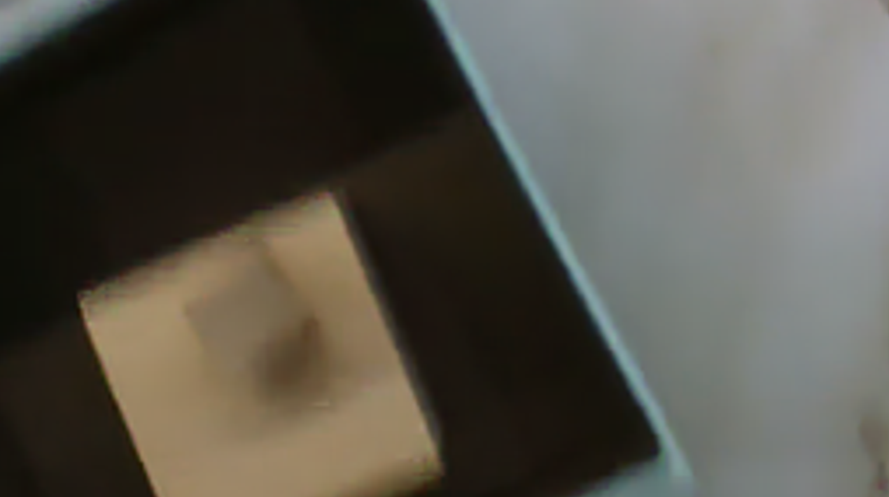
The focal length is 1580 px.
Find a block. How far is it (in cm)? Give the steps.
Pixel: (239, 337)
Opposite edges: (135, 439), (390, 333)
Size in the image = sqrt((390 - 135)^2 + (439 - 333)^2) = 276 px
True size: about 5.9 cm
Distance from the camera = focal length * true size / size in the image = 1580 * 5.9 / 276 = 33.8 cm
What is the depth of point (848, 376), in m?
0.383
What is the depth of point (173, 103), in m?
0.392
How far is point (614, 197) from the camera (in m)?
0.386
